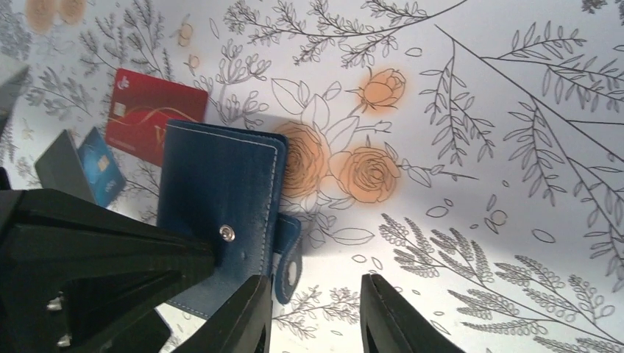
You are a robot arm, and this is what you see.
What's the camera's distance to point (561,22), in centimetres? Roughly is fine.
12

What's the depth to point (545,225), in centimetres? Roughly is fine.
12

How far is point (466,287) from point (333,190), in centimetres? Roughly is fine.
7

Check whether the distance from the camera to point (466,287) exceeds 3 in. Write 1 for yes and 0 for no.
1

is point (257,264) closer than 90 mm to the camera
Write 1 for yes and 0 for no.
0

